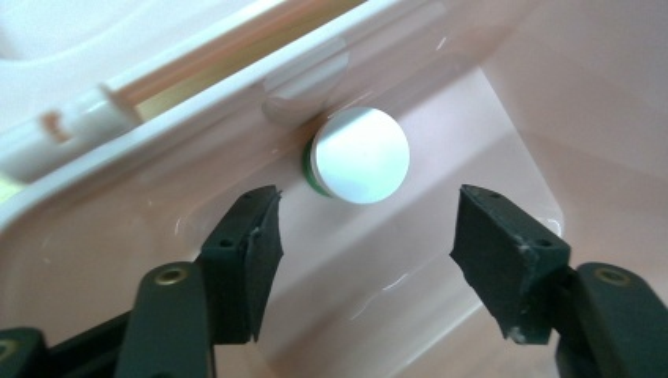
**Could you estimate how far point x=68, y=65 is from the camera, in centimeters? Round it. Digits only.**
7

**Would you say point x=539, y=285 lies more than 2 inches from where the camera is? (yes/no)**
Yes.

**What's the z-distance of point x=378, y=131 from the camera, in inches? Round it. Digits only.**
6

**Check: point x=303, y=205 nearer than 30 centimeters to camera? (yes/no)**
Yes.

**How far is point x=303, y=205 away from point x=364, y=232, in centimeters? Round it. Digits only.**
4

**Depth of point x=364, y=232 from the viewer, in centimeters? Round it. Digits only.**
20

